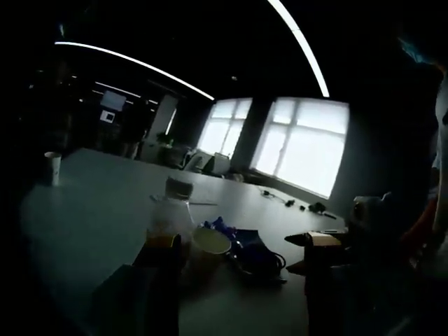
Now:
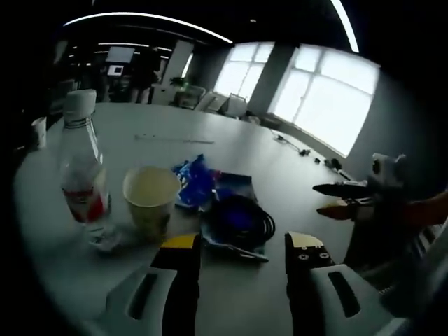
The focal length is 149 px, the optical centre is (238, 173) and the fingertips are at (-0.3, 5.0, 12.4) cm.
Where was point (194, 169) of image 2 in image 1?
[217, 227]
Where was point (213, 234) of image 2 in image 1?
[247, 269]
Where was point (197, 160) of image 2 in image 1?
[217, 221]
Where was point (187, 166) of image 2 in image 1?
[213, 226]
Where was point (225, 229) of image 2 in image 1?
[254, 265]
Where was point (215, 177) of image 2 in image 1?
[233, 233]
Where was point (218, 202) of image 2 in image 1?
[242, 249]
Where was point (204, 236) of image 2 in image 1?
[243, 271]
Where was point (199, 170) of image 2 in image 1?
[221, 228]
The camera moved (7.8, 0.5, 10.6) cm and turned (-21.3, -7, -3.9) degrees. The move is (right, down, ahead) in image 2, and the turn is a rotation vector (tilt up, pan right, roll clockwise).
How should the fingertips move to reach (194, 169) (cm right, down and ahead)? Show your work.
In image 1: (217, 227)
Lens distortion: small
Corrected for the turn = (217, 227) rotated by (21.3, 7, 3.9) degrees = (235, 168)
Parallax in x = 235 - 194 = 41 px
Pixels from centre = 235 - 238 = -3 px
Depth = (focal length * move right - pixels from centre * move ahead) / parallax = (149 * 7.8 - (-3) * 10.6) / 41 = (1162.2 - (-31.8)) / 41 = 1194 / 41 = 29.1 cm
Right of the camera ~ -8.9 cm
Down from the camera ~ -0.8 cm
From the fingertips = (right, down, depth) - fingertips = (-8.9, -0.8, 29.1) - (-0.3, 5.0, 12.4) = (-8.6, -5.8, 16.7) cm
Would closing now pinch that exact spot? no
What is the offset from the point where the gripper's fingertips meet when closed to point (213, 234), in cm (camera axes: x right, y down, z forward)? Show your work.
In image 1: (247, 269)
Lens distortion: large, but it mostly cancels out here
Corrected for the turn = (247, 269) rotated by (21.3, 7, 3.9) degrees = (259, 205)
Parallax in x = 259 - 213 = 46 px
Pixels from centre = 259 - 238 = 21 px
Depth = (focal length * move right - pixels from centre * move ahead) / parallax = (149 * 7.8 - 21 * 10.6) / 46 = (1162.2 - 222.6) / 46 = 939.6 / 46 = 20.4 cm
Right of the camera ~ -3.8 cm
Down from the camera ~ 9.1 cm
From the fingertips = (right, down, depth) - fingertips = (-3.8, 9.1, 20.4) - (-0.3, 5.0, 12.4) = (-3.5, 4.1, 8.0) cm
Would closing now pinch that exact spot? no
